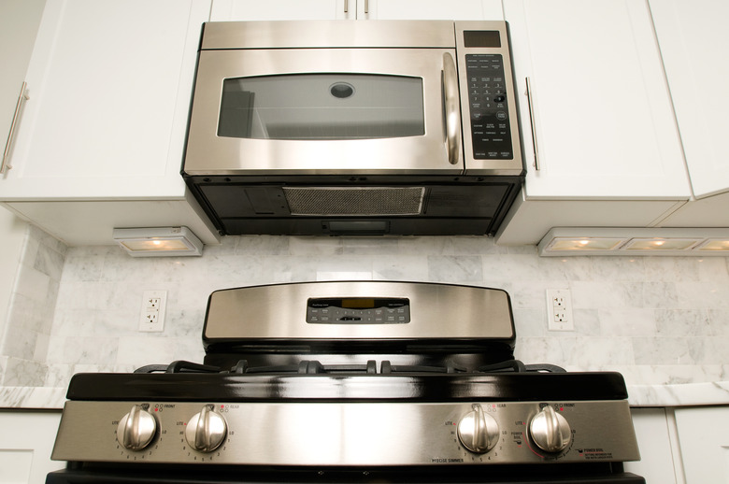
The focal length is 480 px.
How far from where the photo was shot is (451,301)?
1276 mm

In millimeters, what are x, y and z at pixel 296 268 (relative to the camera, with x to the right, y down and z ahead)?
(-213, 84, 1509)

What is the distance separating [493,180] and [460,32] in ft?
1.43

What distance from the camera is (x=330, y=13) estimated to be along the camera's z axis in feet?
4.61

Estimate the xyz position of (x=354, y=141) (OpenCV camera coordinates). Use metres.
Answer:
(-0.02, -0.25, 1.19)

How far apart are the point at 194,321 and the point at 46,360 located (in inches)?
17.4

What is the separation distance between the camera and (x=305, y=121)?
1.23 m

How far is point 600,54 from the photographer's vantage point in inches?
51.2

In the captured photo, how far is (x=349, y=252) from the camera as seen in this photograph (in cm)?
152

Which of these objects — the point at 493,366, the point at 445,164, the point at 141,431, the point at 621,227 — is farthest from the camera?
the point at 621,227

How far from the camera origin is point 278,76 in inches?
50.0

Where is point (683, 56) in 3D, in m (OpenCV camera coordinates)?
(0.84, -0.49, 1.26)

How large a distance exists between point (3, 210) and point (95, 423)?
96 cm

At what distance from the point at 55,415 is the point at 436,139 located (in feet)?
3.27

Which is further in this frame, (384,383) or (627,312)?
(627,312)

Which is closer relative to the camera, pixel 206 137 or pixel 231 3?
pixel 206 137

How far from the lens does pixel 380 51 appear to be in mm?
1284

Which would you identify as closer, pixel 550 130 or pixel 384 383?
pixel 384 383

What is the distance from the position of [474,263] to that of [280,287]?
2.00 feet

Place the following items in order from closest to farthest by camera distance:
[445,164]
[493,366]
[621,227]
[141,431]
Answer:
[141,431], [493,366], [445,164], [621,227]

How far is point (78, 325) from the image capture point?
1471 mm

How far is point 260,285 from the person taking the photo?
4.46 ft

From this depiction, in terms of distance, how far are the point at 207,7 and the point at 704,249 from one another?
1659 mm
